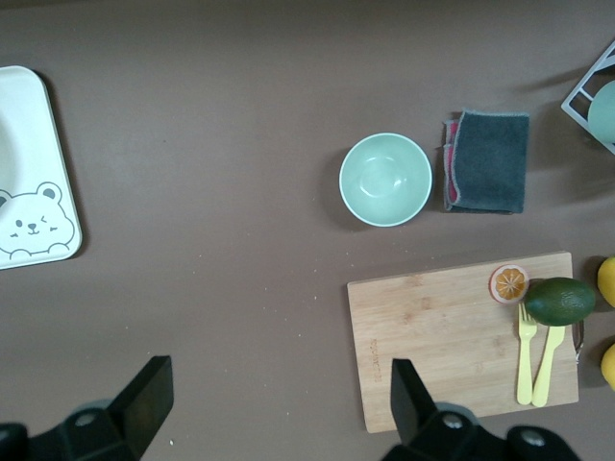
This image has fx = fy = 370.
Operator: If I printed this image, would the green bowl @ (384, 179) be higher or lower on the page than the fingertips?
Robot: higher
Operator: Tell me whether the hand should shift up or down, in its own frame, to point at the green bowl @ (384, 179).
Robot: up
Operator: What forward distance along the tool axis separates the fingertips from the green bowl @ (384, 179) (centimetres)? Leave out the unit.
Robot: 36.5
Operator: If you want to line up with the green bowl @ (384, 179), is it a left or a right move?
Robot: right
